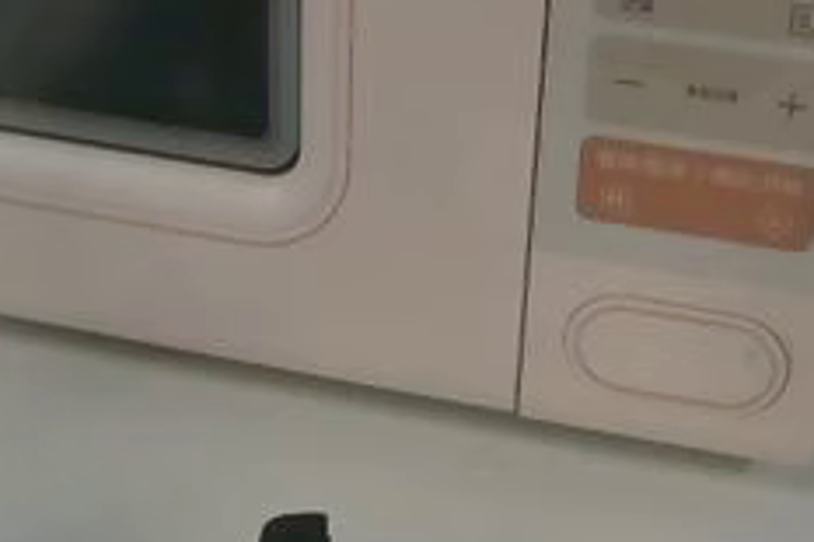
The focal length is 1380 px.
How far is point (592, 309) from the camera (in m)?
0.353
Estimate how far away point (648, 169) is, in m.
0.336
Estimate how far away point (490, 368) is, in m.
0.367
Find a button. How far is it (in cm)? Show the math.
Location: (717, 361)
Opposite edges: (567, 335), (788, 372)
Span in pixels = √((788 − 567)² + (372 − 335)²) = 224 px
Physical span ≈ 5.7 cm
Distance = focal length × physical span ÷ span in pixels = 1380 × 5.7 ÷ 224 = 35.1 cm
